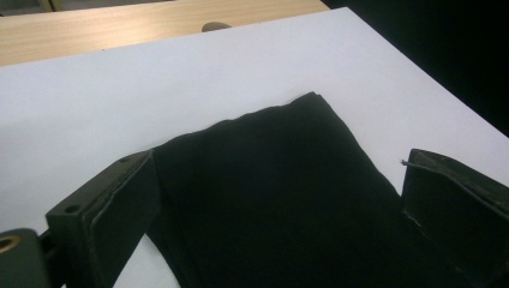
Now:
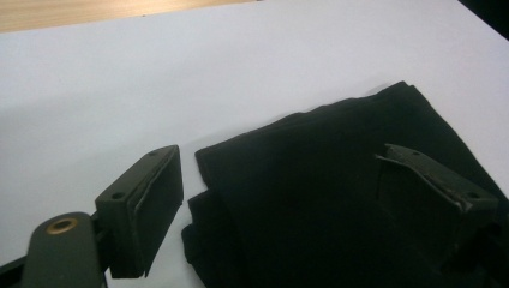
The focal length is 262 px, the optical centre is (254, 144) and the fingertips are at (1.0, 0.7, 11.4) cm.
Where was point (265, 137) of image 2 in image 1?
[199, 139]
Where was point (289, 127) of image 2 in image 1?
[220, 132]
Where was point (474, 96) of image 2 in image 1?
[371, 100]
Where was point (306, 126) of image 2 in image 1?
[233, 130]
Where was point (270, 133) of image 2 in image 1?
[205, 137]
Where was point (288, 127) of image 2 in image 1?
[219, 132]
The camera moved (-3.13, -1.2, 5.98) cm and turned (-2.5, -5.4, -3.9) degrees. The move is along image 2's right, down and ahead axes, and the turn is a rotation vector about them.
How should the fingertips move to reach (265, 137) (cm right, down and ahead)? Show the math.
Same point in image 1: (199, 139)
Lens distortion: small
Corrected for the turn = (199, 139) rotated by (2.5, 5.4, 3.9) degrees = (225, 125)
Disparity in x = 225 - 265 = -40 px
Pixels from centre = 225 - 254 = -29 px
Depth = (focal length * move right - pixels from centre * move ahead) / disparity = (262 * (-3.13) - (-29) * 5.98) / (-40) = (-820.06 - (-173.42)) / (-40) = -646.64 / (-40) = 16.2 cm
Right of the camera = (x - centre x) * depth / focal length = (265 - 254) * 16.2 / 262 = 0.7 cm
Down from the camera = (y - centre y) * depth / focal length = (137 - 144) * 16.2 / 262 = -0.4 cm
Offset = (right, down, depth) - fingertips = (0.7, -0.4, 16.2) - (1.0, 0.7, 11.4) = (-0.3, -1.1, 4.8) cm
Between the fingers? no
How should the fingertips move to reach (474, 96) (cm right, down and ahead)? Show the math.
Same point in image 1: (371, 100)
Lens distortion: small
Corrected for the turn = (371, 100) rotated by (2.5, 5.4, 3.9) degrees = (406, 95)
Disparity in x = 406 - 474 = -68 px
Pixels from centre = 406 - 254 = 152 px
Depth = (focal length * move right - pixels from centre * move ahead) / disparity = (262 * (-3.13) - 152 * 5.98) / (-68) = (-820.06 - 908.96) / (-68) = -1729.02 / (-68) = 25.4 cm
Right of the camera ≈ 21.6 cm
Down from the camera ≈ -4.7 cm
Offset = (right, down, depth) - fingertips = (21.6, -4.7, 25.4) - (1.0, 0.7, 11.4) = (20.6, -5.4, 14.0) cm
Between the fingers? no
